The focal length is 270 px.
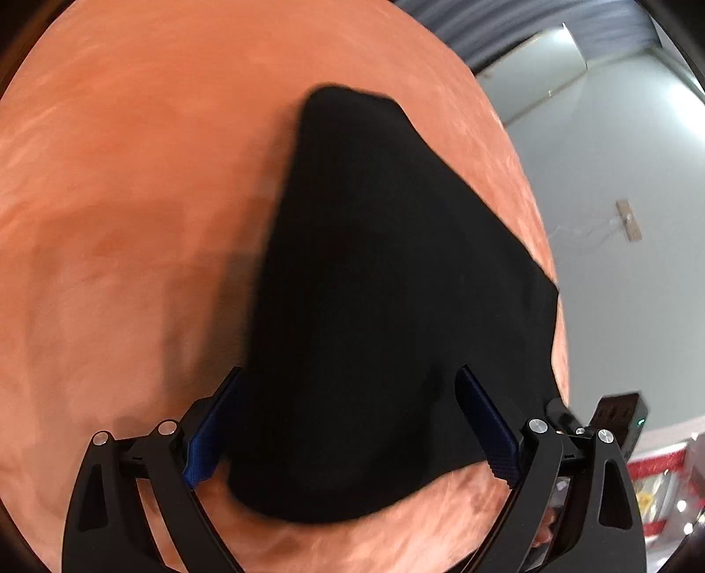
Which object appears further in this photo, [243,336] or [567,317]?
[567,317]

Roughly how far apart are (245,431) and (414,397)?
84 mm

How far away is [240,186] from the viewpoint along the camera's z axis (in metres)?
0.131

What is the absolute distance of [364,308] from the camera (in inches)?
4.81

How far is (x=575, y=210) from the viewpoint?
1171 mm

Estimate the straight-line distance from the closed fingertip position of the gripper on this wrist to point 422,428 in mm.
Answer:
52

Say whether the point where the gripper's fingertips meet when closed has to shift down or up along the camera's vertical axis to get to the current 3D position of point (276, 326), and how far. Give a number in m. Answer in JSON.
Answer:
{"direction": "up", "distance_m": 0.022}

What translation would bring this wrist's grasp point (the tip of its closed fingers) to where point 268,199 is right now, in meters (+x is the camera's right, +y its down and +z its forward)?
(-0.048, -0.088, 0.009)

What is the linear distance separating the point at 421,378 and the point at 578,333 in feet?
4.893

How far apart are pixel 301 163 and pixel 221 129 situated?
2.22 inches

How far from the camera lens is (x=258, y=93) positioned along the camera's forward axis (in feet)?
0.495

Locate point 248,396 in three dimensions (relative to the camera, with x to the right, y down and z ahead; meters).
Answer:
(-0.045, 0.042, 0.104)

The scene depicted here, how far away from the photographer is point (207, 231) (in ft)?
0.378

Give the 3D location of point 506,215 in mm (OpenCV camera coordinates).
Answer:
(248, -133, 388)

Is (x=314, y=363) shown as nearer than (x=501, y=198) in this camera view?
Yes

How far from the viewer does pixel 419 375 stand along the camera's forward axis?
136 mm

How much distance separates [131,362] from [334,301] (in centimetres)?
9.3

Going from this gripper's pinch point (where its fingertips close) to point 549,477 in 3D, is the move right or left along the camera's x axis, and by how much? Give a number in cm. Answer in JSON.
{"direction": "right", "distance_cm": 5.0}

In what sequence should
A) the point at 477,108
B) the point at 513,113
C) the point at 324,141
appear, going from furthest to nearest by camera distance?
the point at 513,113 > the point at 477,108 > the point at 324,141

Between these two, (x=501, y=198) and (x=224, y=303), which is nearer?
(x=224, y=303)

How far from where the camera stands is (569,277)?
117.3 centimetres

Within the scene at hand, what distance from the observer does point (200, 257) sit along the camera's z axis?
11.1 centimetres

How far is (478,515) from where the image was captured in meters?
0.182

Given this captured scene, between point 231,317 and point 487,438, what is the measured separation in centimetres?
11.8

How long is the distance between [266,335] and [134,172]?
10.9 centimetres

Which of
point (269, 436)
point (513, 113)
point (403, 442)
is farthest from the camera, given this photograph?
point (513, 113)

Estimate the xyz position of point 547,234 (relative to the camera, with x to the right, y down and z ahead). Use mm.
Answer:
(1153, -372, 1323)
